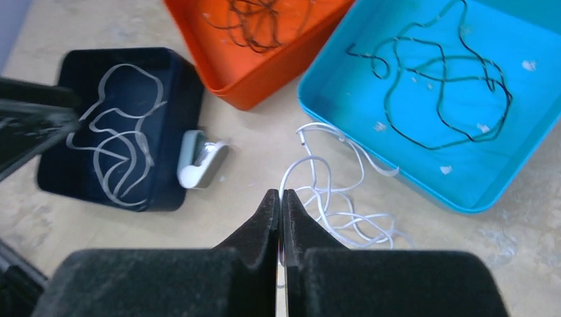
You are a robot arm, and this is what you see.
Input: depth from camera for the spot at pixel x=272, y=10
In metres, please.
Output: Around 0.366m
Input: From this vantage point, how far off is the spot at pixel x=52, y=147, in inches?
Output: Around 15.6in
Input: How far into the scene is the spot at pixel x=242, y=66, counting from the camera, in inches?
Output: Around 14.5in
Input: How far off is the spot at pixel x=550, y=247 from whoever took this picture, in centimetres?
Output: Around 24.6cm
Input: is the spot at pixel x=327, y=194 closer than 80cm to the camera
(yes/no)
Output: Yes
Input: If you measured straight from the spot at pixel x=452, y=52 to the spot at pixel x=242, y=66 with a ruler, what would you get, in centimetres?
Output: Around 22.5cm
